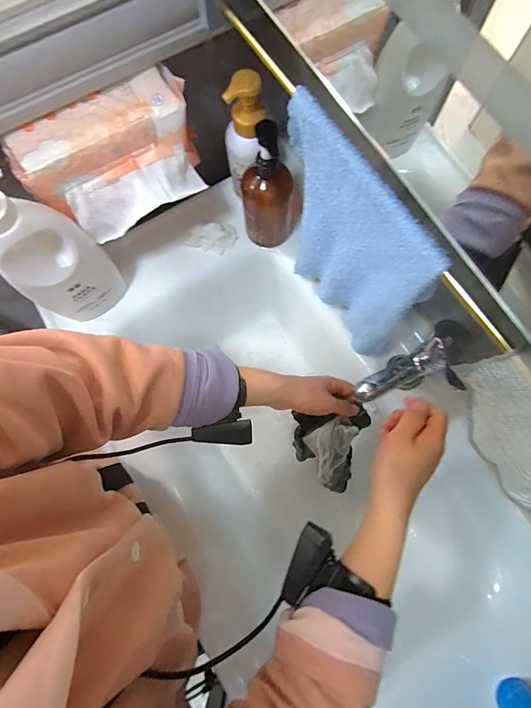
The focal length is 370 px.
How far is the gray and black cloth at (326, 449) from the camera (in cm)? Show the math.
Endpoints: (332, 415), (332, 492)
Physical span ~ 11.7 cm
Span in the image = 492 - 415 = 77 px
Depth = focal length * physical span / span in the image = 370 * 11.7 / 77 = 56.2 cm
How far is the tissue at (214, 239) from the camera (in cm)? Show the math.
Endpoints: (187, 232), (236, 242)
Physical span ~ 8.3 cm
Span in the image = sqrt((236 - 187)**2 + (242 - 232)**2) = 50 px
Depth = focal length * physical span / span in the image = 370 * 8.3 / 50 = 61.4 cm
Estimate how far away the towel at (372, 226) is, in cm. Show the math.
Endpoints: (288, 107), (436, 281)
Physical span ~ 26.3 cm
Span in the image = sqrt((436 - 288)**2 + (281 - 107)**2) = 228 px
Depth = focal length * physical span / span in the image = 370 * 26.3 / 228 = 42.7 cm
